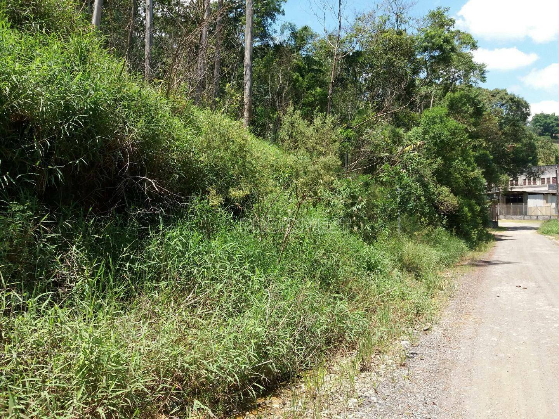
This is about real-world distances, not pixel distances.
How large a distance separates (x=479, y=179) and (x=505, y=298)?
12511 millimetres

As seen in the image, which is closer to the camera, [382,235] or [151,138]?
[151,138]

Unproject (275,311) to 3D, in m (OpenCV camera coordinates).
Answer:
(-0.05, 1.29, 4.64)

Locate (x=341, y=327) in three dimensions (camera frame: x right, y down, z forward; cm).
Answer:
(89, 171, 532)

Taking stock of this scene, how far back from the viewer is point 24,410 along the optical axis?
2693mm

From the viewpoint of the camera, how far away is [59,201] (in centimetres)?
478

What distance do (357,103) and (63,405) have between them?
19513mm

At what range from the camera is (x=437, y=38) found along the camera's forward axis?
19.6 m

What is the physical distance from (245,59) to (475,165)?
41.5 feet

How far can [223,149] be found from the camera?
6492mm

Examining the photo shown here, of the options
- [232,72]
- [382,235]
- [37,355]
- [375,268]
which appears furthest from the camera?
[232,72]

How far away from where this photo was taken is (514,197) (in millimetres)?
48375

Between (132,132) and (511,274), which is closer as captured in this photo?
(132,132)

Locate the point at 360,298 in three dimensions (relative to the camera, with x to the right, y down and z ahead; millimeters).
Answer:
(1385, 1525, 6289)

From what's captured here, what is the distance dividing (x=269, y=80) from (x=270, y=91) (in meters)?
0.68

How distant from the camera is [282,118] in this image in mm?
13719

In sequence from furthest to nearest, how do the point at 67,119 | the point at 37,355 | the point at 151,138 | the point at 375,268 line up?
the point at 375,268, the point at 151,138, the point at 67,119, the point at 37,355

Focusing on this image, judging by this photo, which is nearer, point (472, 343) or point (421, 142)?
point (472, 343)

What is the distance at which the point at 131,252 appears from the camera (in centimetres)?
477

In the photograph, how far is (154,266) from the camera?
4.91 meters

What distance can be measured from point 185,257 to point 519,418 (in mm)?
4059

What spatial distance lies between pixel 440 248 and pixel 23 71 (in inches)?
451

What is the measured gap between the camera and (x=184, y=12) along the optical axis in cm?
1180
